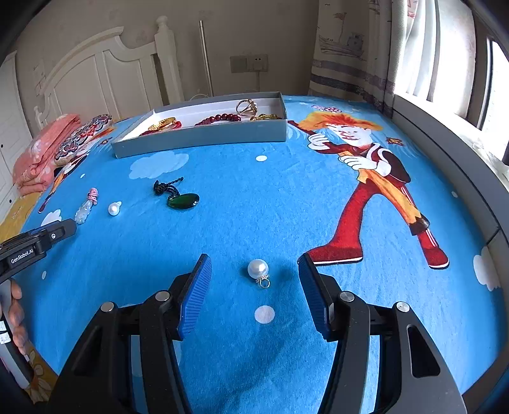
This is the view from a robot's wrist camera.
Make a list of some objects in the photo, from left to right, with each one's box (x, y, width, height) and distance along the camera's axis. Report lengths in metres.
white pearl pendant: [108, 201, 14, 15]; 0.176 m
gray shallow box: [112, 92, 175, 66]; 0.255 m
green stone pendant: [167, 193, 32, 16]; 0.179 m
dark red bead bracelet: [195, 113, 46, 12]; 0.313 m
wall power socket: [230, 54, 38, 19]; 0.737 m
gold ring: [236, 99, 21, 18]; 0.340 m
white pearl pendant: [248, 259, 20, 21]; 0.123 m

